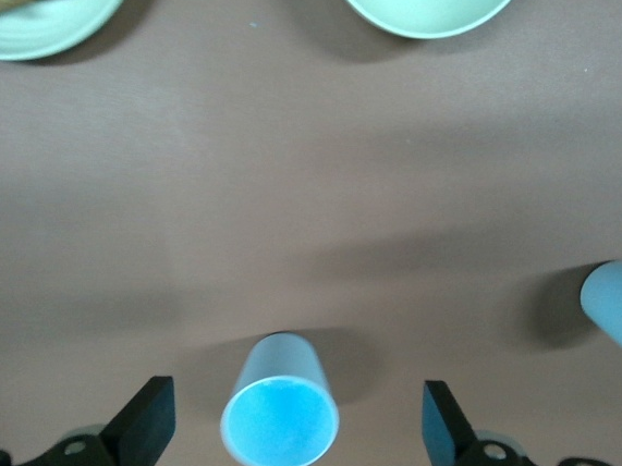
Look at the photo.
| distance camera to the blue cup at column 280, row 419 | 13 inches |
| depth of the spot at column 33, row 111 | 12 inches |
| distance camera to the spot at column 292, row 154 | 13 inches |
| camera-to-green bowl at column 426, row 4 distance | 11 inches |
